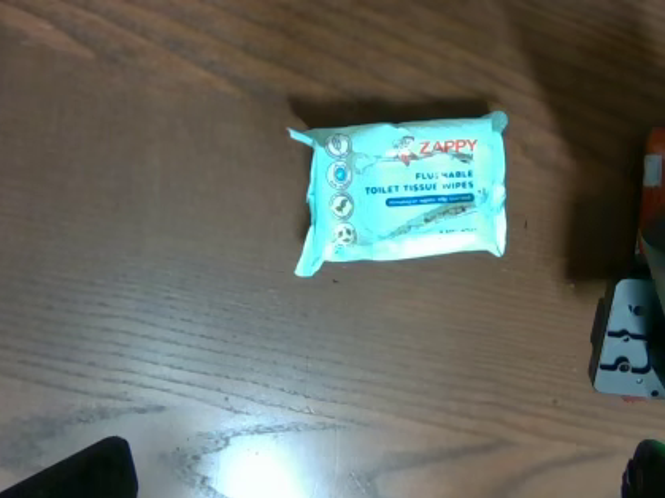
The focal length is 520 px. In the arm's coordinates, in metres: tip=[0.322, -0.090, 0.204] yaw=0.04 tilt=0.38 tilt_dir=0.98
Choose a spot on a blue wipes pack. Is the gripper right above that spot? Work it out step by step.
Blue wipes pack: at (407, 197)
Going straight down, the gripper lands at: (290, 290)
Error right in the picture ≈ 0.060 m
Error up in the picture ≈ 0.055 m
Picture right, in the arm's axes = (cos(yaw), sin(yaw)) = (cos(0.04), sin(0.04)) = (0.999, 0.040)
Picture up, in the arm's axes = (-sin(yaw), cos(yaw)) = (-0.040, 0.999)
Move = error right * picture right + error up * picture up = 0.060 * (0.999, 0.040) + 0.055 * (-0.040, 0.999) = (0.058, 0.057) m
Target = tip + move = (0.322, -0.090) + (0.058, 0.057) = (0.380, -0.033) m
Distance to move = sqrt(0.058^2 + 0.057^2) = 0.081 m
Lined up (within 0.02 m)? 0.081 >= 0.02, so no
